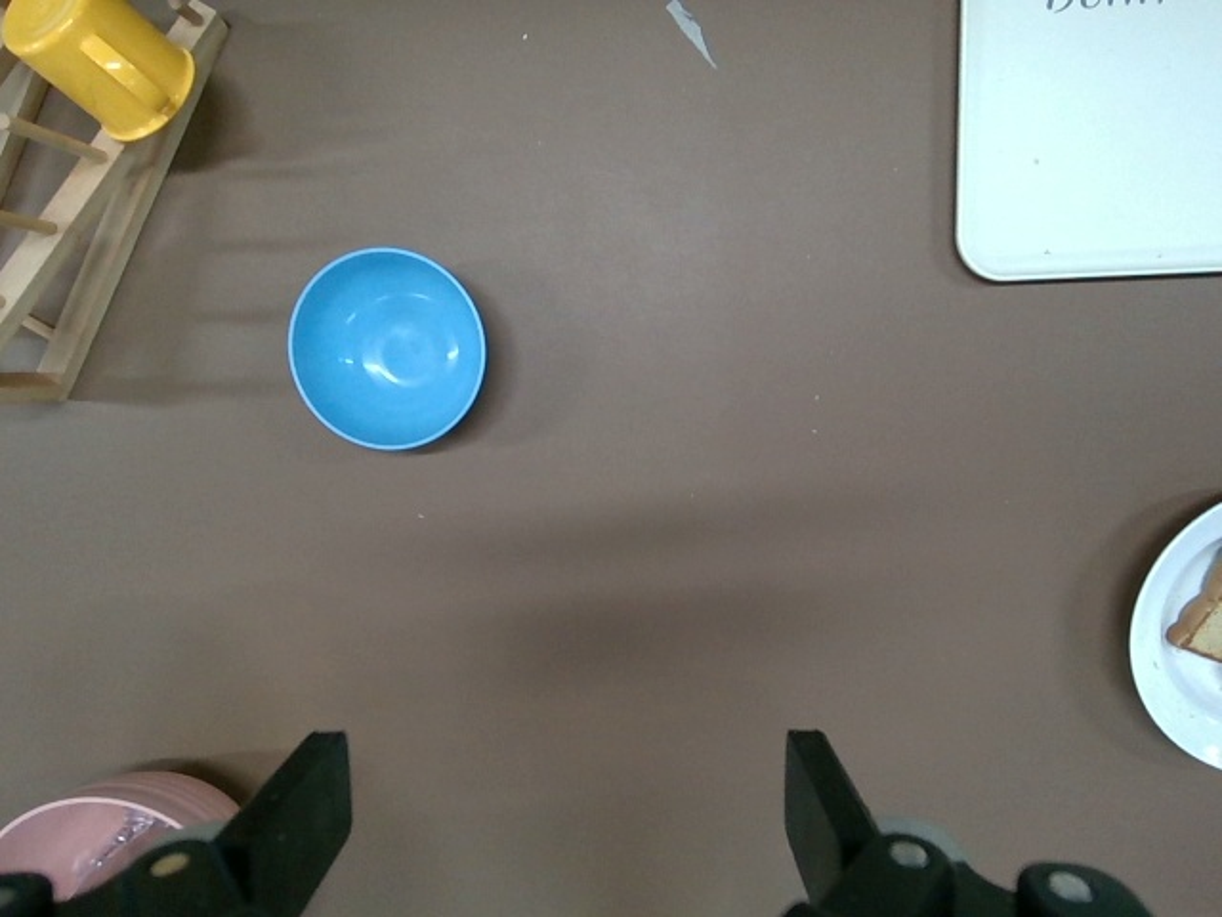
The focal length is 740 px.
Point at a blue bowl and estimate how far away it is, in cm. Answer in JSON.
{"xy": [388, 348], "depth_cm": 53.4}
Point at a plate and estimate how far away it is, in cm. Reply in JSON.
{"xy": [1177, 679], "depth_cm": 54.8}
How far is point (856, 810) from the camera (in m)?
0.116
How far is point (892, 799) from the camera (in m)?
0.578
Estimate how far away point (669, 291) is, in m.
0.532
